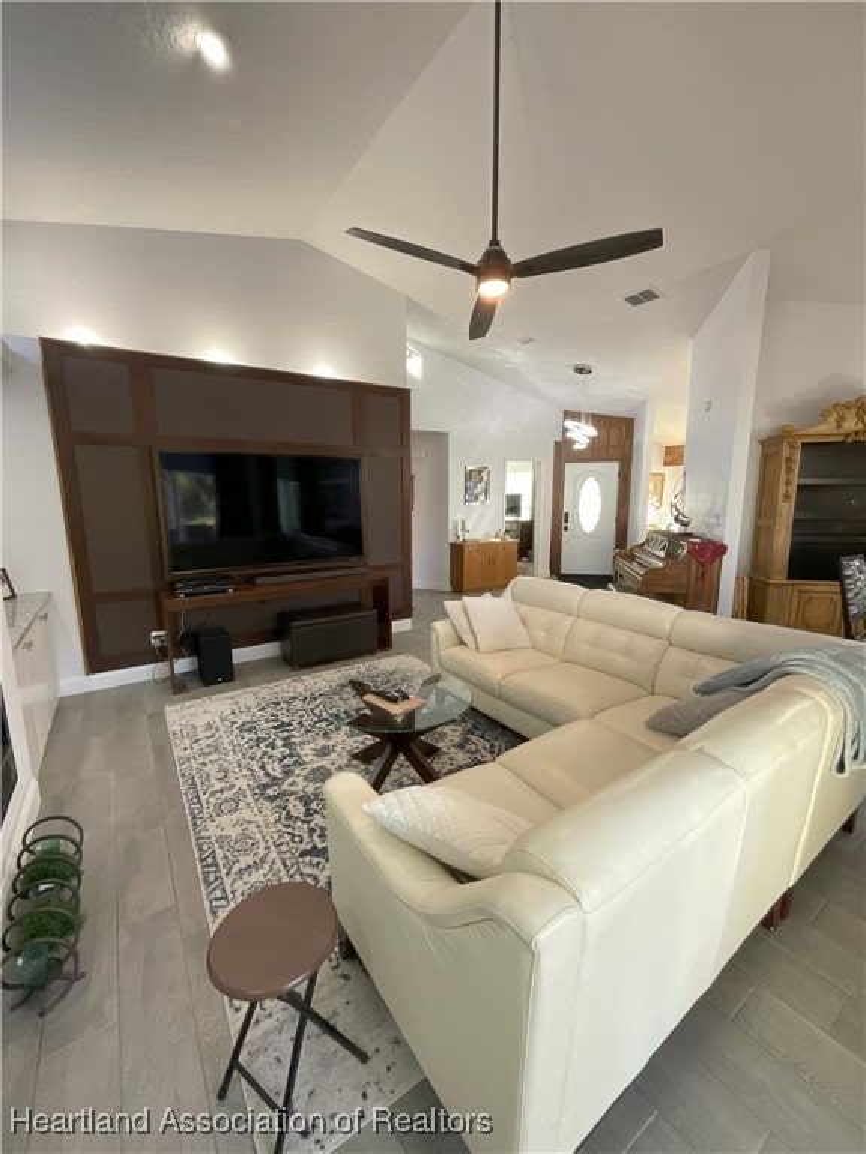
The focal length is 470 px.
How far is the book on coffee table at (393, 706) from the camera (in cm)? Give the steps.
Edge pixels: (362, 701), (423, 704)
Actual size ≈ 30.7 cm
Apparent size = sqrt((423 - 362)^2 + (704 - 701)^2) = 61 px
Distance from the camera = focal length * actual size / apparent size = 470 * 30.7 / 61 = 236.5 cm
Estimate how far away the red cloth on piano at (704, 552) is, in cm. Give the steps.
Edge pixels: (686, 552), (727, 552)
Actual size ≈ 30.8 cm
Apparent size = 727 - 686 = 41 px
Distance from the camera = focal length * actual size / apparent size = 470 * 30.8 / 41 = 353.1 cm
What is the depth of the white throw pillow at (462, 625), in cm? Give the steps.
Edge pixels: (450, 600), (468, 648)
Actual size ≈ 35.1 cm
Apparent size = sqrt((468 - 450)^2 + (648 - 600)^2) = 51 px
Distance from the camera = focal length * actual size / apparent size = 470 * 35.1 / 51 = 323.5 cm
